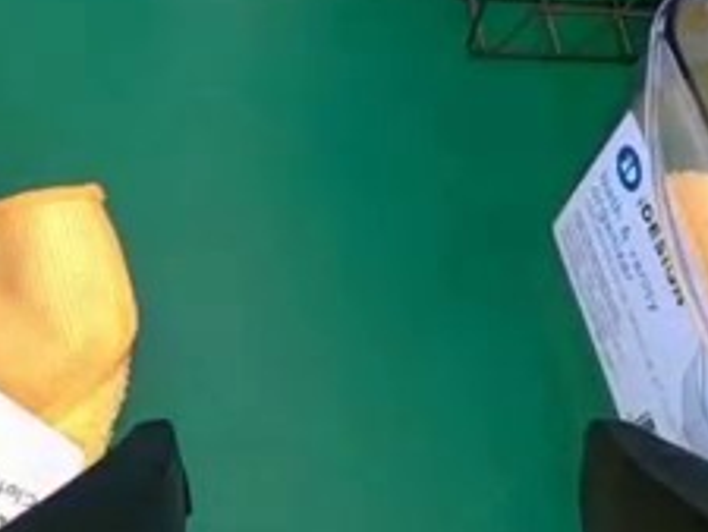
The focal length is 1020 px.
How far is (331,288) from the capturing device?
0.320 m

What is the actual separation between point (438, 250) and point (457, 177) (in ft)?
0.095

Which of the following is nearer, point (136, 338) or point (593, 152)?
point (136, 338)

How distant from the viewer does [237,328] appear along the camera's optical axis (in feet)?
1.008

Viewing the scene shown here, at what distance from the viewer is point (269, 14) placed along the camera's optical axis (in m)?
0.359

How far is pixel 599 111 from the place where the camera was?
374 mm

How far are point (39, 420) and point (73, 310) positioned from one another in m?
0.034

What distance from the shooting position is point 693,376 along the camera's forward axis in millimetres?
264

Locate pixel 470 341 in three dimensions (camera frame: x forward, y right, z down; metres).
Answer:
(0.323, 0.036, 0.024)

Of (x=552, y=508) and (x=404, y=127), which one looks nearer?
(x=552, y=508)

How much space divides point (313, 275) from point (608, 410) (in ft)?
0.337

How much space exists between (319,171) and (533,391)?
0.099 m

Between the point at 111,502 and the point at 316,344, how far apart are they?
23.0cm

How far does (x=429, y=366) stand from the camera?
0.317 meters

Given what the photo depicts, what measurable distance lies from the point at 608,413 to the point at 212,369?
0.126 metres

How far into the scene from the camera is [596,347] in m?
0.317

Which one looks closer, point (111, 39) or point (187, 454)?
point (187, 454)

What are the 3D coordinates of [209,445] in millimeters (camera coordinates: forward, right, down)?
(290, -42, 52)

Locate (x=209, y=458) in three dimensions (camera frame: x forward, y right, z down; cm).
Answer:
(28.8, -4.2, 5.5)

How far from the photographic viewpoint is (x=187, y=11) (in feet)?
1.155

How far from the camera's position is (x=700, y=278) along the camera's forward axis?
0.255 meters
